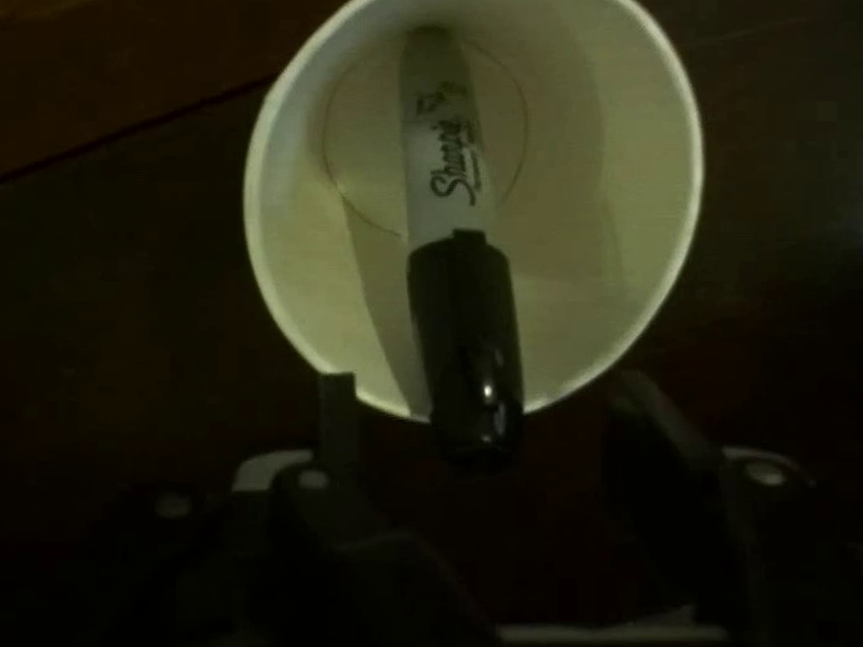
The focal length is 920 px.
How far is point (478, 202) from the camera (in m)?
0.205
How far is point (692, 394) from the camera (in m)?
0.305
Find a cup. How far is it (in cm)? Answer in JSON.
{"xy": [581, 84], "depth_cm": 21.1}
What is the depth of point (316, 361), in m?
0.184
